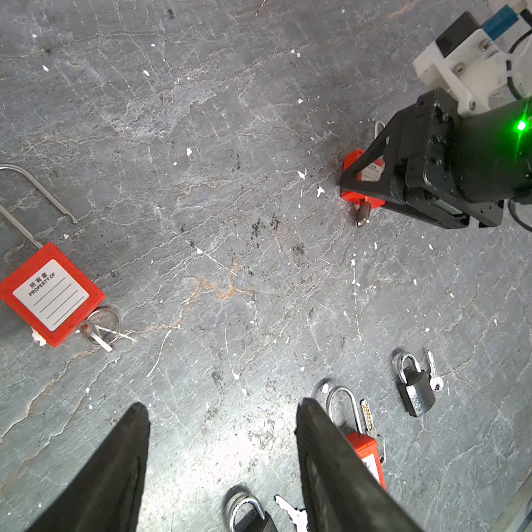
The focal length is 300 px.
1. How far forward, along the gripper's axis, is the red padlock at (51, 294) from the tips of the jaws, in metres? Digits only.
0.084
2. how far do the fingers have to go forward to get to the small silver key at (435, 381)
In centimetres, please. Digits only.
14.9
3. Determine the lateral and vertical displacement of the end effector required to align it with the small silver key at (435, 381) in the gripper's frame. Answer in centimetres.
21.6 to the right, then 15.5 down
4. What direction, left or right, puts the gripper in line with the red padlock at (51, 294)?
left
